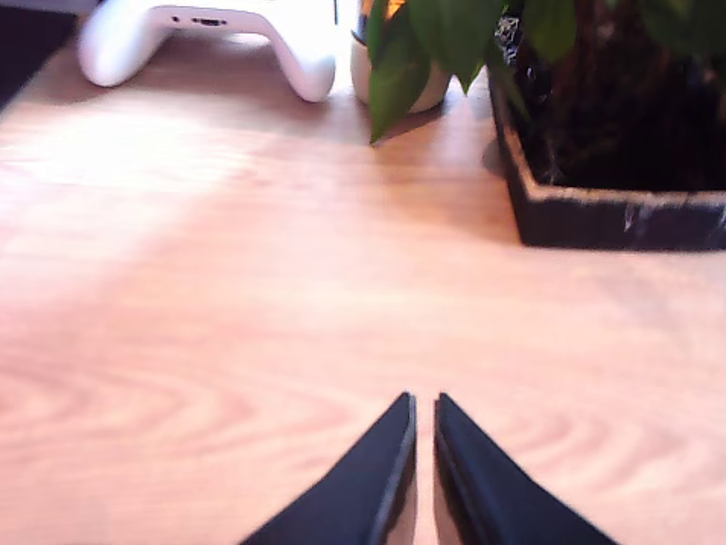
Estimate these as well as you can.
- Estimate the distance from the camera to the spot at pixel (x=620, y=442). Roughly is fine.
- 28 cm
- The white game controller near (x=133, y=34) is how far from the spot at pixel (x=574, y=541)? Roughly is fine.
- 43 cm
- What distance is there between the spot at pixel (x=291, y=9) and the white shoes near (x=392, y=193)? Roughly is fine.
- Not in frame
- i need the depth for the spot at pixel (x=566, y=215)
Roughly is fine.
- 33 cm
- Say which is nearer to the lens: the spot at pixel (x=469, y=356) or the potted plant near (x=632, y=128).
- The spot at pixel (x=469, y=356)
